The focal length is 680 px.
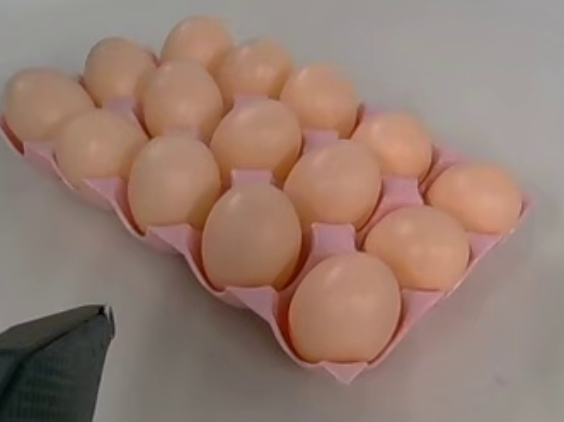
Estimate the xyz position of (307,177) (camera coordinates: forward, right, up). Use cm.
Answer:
(28.8, 1.1, 1.4)

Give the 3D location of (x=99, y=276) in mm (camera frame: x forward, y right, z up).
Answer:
(299, -80, -29)

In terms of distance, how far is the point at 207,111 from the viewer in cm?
33.7

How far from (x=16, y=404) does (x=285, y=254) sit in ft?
0.626

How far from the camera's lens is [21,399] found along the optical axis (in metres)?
0.071

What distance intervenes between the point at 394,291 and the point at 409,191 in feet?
0.232

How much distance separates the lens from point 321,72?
34.6 cm

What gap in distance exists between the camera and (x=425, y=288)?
0.254 m

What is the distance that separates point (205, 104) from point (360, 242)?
113 mm

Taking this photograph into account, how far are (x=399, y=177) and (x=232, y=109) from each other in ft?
0.277

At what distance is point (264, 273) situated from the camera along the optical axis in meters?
0.255

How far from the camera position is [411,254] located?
257 millimetres

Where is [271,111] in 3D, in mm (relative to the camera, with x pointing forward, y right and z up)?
(315, -4, 45)

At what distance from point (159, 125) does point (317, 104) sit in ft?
0.256

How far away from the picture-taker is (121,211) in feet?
0.948

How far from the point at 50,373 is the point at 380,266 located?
0.176m

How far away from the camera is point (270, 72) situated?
35.8cm

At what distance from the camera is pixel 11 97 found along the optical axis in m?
0.349
